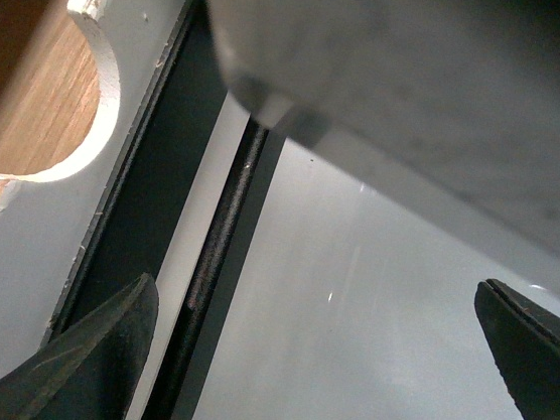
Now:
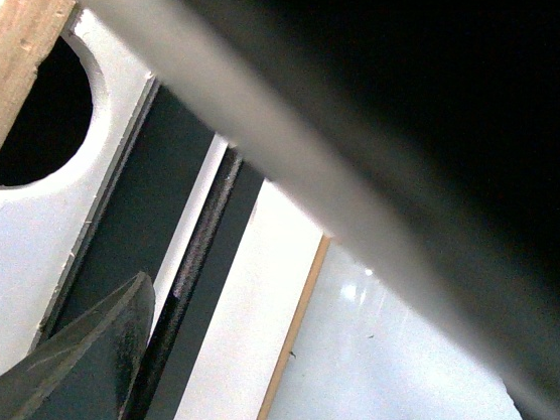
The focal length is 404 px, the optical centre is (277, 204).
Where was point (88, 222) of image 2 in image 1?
moved
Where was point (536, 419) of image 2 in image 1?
on the gripper
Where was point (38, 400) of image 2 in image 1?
on the gripper
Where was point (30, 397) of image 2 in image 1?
on the gripper
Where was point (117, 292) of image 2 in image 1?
on the gripper
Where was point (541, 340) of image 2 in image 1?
on the gripper
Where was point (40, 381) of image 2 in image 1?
on the gripper
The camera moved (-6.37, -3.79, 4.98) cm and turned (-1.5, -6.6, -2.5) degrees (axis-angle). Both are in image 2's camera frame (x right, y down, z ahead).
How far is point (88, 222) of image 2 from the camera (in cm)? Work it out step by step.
Match in image 1: it moved, so can't triangulate
Estimated depth ~ 9.9 cm
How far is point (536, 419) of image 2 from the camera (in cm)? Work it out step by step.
Match in image 1: it moves with the camera, so can't triangulate
Estimated depth ~ 8.1 cm
